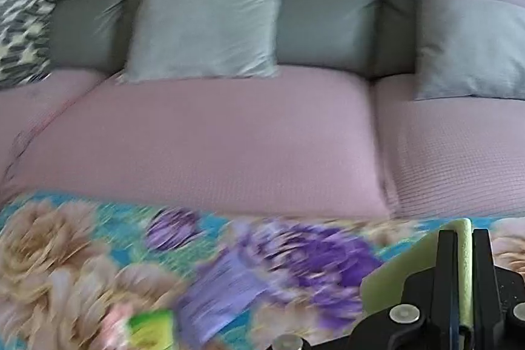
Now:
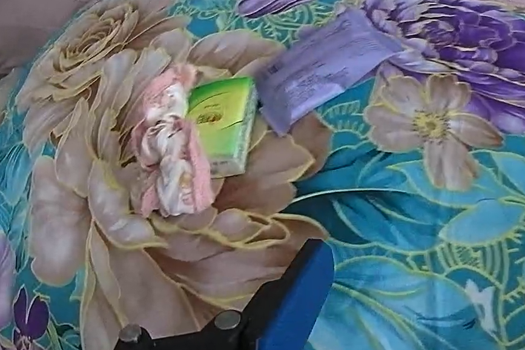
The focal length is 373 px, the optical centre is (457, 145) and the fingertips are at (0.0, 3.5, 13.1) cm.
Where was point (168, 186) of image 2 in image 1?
out of view
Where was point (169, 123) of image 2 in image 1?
out of view
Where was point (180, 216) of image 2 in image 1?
out of view
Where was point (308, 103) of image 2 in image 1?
[211, 330]
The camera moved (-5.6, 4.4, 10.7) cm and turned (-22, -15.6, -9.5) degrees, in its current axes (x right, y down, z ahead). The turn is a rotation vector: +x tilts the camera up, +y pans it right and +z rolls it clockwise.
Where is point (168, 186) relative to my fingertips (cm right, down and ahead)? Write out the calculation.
In image 1: out of view, so can't triangulate
Estimated depth ≈ 14.6 cm
Right of the camera ≈ -14.6 cm
Down from the camera ≈ 2.1 cm
From the fingertips = (right, down, depth) - fingertips = (-14.6, 2.1, 14.6) - (0.0, 3.5, 13.1) = (-14.6, -1.4, 1.5) cm
Would the fingertips close on that exact spot? no
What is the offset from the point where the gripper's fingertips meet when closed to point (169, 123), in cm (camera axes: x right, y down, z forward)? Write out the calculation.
In image 1: out of view, so can't triangulate
Estimated depth ≈ 15.5 cm
Right of the camera ≈ -15.4 cm
Down from the camera ≈ -1.2 cm
From the fingertips = (right, down, depth) - fingertips = (-15.4, -1.2, 15.5) - (0.0, 3.5, 13.1) = (-15.4, -4.7, 2.4) cm
Would the fingertips close on that exact spot? no
